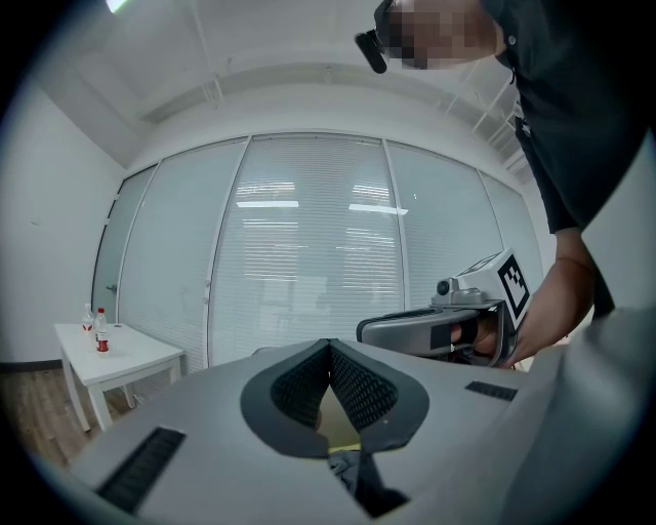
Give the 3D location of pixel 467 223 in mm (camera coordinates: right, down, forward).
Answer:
(1089, -320, 947)

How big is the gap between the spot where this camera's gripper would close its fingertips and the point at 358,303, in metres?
0.706

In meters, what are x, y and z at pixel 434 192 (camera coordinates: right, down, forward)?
(0.800, -0.545, 0.979)

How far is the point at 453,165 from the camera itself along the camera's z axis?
1089mm

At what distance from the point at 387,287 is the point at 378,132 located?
1.310m

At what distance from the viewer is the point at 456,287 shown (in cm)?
14.9

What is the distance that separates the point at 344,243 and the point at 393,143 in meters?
1.060

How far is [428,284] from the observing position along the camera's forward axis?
82.1 cm

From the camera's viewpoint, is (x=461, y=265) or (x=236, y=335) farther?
(x=461, y=265)

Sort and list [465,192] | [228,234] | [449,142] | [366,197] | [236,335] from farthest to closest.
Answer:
1. [449,142]
2. [465,192]
3. [366,197]
4. [228,234]
5. [236,335]

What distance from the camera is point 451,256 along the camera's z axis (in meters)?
0.872

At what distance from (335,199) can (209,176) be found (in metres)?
0.987

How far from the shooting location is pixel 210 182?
2.966 feet

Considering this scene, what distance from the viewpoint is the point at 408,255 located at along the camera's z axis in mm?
851

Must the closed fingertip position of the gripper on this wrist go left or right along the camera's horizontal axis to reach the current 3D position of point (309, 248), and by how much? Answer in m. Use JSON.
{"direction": "left", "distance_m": 0.115}

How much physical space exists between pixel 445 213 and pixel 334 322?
1.074m

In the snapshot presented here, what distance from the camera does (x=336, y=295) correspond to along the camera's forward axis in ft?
2.584

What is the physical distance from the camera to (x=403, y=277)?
819 millimetres

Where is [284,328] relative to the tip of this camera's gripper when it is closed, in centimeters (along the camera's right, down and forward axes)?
(-23.4, 27.9, 63.1)

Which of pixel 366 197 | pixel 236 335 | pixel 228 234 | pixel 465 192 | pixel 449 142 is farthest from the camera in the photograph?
pixel 449 142

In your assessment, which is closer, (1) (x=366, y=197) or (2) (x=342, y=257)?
(2) (x=342, y=257)

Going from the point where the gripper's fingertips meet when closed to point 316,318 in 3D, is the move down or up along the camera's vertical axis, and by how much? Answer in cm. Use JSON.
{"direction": "down", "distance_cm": 22.5}

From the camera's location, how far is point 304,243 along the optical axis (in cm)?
84.0

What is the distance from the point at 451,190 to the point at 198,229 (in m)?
1.908

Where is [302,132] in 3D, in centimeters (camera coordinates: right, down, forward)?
(-21.0, -107.3, 103.1)

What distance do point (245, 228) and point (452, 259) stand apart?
133.2 cm

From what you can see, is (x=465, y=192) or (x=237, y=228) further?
(x=465, y=192)
